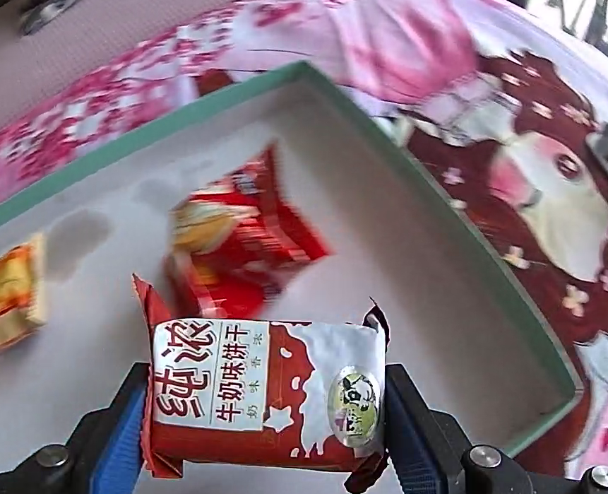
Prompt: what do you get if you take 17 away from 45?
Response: 45 minus 17 is 28.

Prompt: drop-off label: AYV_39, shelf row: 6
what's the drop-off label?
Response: the drop-off label is AYV_39.

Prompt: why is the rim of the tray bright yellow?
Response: the rim of the tray isn't yellow, it's green.

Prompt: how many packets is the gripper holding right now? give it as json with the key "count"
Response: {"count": 1}

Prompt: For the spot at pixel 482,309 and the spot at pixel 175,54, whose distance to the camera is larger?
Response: the spot at pixel 175,54

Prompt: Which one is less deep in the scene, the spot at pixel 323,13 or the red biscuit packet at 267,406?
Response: the red biscuit packet at 267,406

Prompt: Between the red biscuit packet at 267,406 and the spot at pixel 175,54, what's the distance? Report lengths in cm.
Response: 32.3 cm

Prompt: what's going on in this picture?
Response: a gripper is holding a red and white snack packet over a shallow box with a couple of other wrapped items in it, all on a colourful patterned cloth.

